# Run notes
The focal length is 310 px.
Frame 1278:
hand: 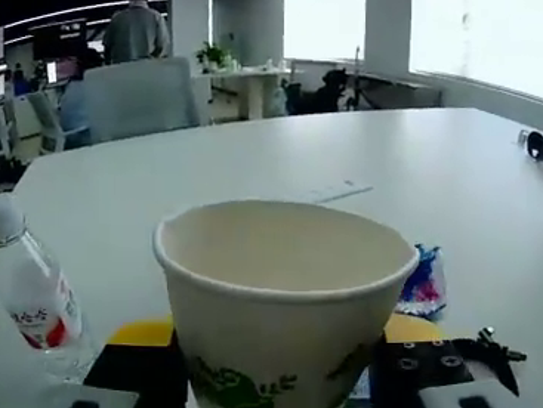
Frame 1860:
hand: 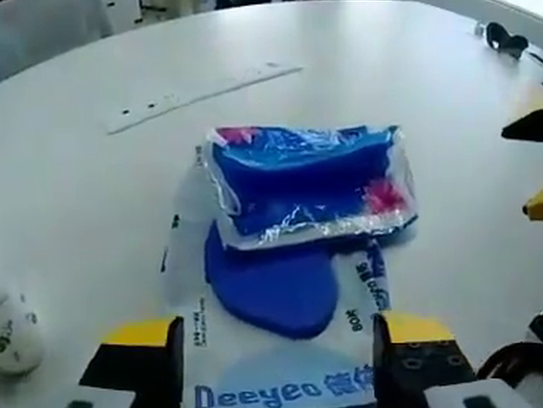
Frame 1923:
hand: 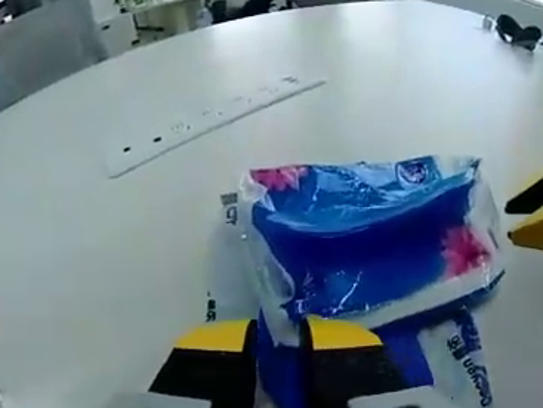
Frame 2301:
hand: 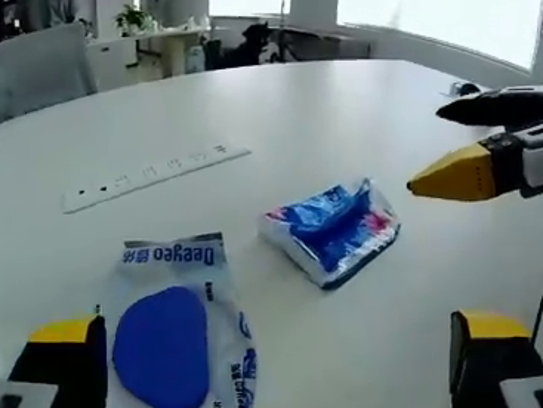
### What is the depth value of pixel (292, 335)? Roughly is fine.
24cm

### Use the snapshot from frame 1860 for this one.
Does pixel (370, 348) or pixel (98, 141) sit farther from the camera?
Pixel (98, 141)

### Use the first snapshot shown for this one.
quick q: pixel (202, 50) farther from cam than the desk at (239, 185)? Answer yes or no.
Yes

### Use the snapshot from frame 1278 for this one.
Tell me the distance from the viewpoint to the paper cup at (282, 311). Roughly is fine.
6cm

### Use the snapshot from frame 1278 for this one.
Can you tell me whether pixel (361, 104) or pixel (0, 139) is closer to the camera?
Pixel (0, 139)

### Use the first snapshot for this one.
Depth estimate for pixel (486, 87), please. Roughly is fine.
188cm

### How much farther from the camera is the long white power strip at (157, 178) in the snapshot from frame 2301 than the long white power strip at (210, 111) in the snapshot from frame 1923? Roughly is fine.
7cm

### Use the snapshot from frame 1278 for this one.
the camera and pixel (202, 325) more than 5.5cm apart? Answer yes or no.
Yes

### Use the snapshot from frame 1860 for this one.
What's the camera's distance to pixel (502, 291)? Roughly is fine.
17cm

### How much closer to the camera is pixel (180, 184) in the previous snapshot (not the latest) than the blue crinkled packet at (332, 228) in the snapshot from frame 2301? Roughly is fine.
6cm

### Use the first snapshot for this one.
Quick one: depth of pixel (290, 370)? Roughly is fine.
7cm

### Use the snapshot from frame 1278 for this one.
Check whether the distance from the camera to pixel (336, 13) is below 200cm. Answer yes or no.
No

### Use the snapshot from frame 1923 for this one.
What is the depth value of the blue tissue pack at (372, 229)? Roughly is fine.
14cm

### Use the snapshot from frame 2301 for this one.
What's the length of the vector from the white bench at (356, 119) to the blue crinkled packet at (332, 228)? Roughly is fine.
42cm

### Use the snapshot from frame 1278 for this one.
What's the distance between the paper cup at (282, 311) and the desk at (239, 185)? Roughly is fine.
53cm

